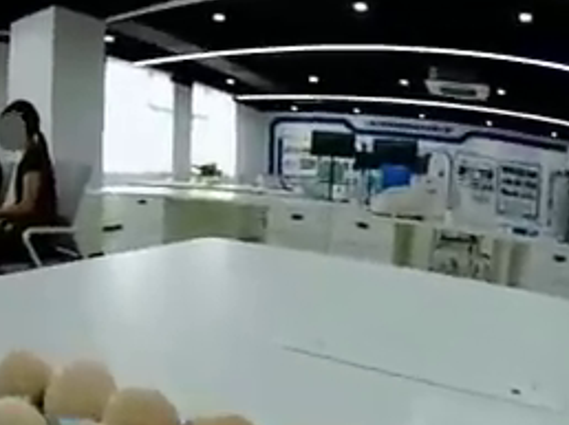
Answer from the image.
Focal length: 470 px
The surface at [325, 227] sits 2.83m from the camera.
The depth of the surface at [122, 124] is 5.67m.
Taking depth into account, the surface at [122, 124] and the surface at [153, 36] are 1.25m apart.
The surface at [144, 412] appears at a camera distance of 0.19m.
The camera depth at the surface at [82, 42] is 4.28m.
From where the picture was taken, the surface at [153, 36] is about 5.59m away.
Between the surface at [144, 412] and the surface at [325, 227], the distance is 2.66m.
